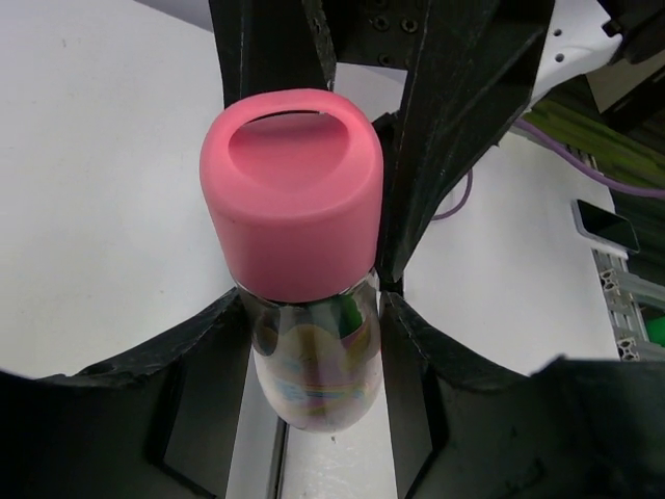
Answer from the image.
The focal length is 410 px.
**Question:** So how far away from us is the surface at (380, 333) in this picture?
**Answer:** 0.136 meters

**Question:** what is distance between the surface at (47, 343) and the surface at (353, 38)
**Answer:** 0.355 meters

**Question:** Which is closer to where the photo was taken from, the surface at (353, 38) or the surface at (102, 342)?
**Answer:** the surface at (353, 38)

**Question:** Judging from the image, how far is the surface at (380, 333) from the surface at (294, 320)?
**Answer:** 0.035 meters

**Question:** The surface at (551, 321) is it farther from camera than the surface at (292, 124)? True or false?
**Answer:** true

